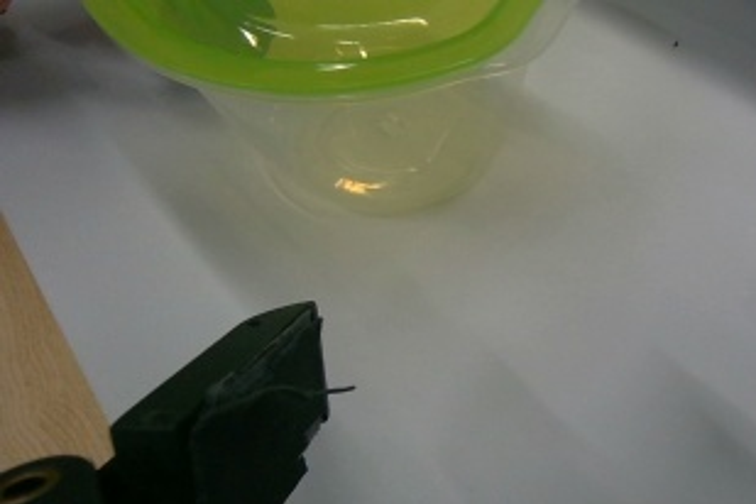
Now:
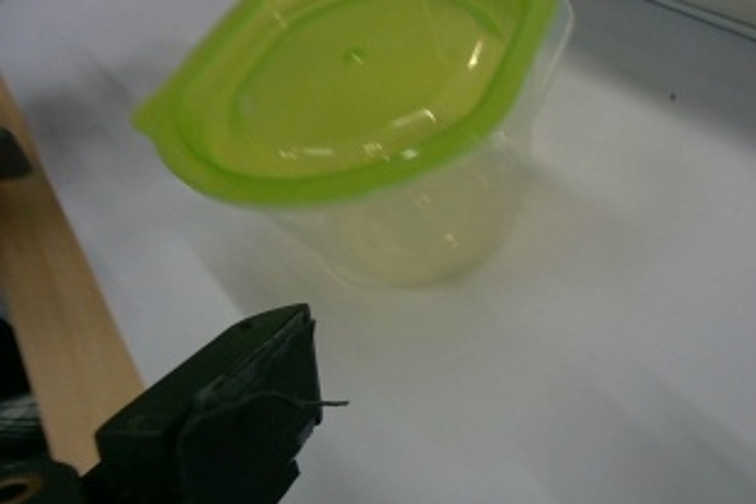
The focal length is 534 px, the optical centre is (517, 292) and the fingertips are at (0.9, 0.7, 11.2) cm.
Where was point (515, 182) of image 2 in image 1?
[502, 115]
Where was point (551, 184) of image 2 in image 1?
[543, 120]
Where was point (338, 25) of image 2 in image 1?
out of view
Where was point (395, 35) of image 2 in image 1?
out of view
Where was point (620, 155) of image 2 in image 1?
[617, 96]
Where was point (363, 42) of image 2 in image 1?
out of view
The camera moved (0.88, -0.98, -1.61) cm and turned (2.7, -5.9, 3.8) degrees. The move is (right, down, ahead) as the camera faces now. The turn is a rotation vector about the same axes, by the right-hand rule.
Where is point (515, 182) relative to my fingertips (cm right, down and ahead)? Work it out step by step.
Match in image 1: (502, 115)
Lens distortion: small
Corrected for the turn = (502, 115) rotated by (-2.7, 5.9, -3.8) degrees = (546, 142)
Shift in y = 142 − 182 = -40 px
Pixels from centre = 142 − 292 = -150 px
Depth = (focal length × move down − pixels from centre × move ahead) ÷ shift = (534 × (-0.98) − (-150) × (-1.61)) ÷ (-40) = (-523.32 − 241.5) ÷ (-40) = -764.82 ÷ (-40) = 19.1 cm
Right of the camera = (x − centre x) × depth ÷ focal length = (515 − 517) × 19.1 ÷ 534 = -0.1 cm
Down from the camera = (y − centre y) × depth ÷ focal length = (182 − 292) × 19.1 ÷ 534 = -3.9 cm
Offset = (right, down, depth) − fingertips = (-0.1, -3.9, 19.1) − (0.9, 0.7, 11.2) = (-1.0, -4.6, 7.9) cm
Between the fingers? no
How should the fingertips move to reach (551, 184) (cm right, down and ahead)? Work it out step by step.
Match in image 1: (543, 120)
Lens distortion: small
Corrected for the turn = (543, 120) rotated by (-2.7, 5.9, -3.8) degrees = (587, 143)
Shift in y = 143 − 184 = -41 px
Pixels from centre = 143 − 292 = -149 px
Depth = (focal length × move down − pixels from centre × move ahead) ÷ shift = (534 × (-0.98) − (-149) × (-1.61)) ÷ (-41) = (-523.32 − 239.89) ÷ (-41) = -763.21 ÷ (-41) = 18.6 cm
Right of the camera = (x − centre x) × depth ÷ focal length = (551 − 517) × 18.6 ÷ 534 = 1.2 cm
Down from the camera = (y − centre y) × depth ÷ focal length = (184 − 292) × 18.6 ÷ 534 = -3.8 cm
Offset = (right, down, depth) − fingertips = (1.2, -3.8, 18.6) − (0.9, 0.7, 11.2) = (0.3, -4.5, 7.4) cm
Between the fingers? no
